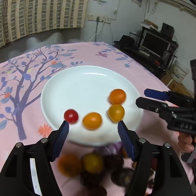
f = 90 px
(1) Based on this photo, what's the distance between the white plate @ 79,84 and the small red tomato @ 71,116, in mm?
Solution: 127 mm
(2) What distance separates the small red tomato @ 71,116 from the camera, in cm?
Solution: 17.0 cm
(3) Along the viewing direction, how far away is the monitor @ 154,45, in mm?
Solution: 1030 mm
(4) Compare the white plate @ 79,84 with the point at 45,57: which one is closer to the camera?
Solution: the white plate @ 79,84
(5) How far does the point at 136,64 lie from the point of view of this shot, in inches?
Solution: 17.2 in
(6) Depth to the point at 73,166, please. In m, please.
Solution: 0.113 m
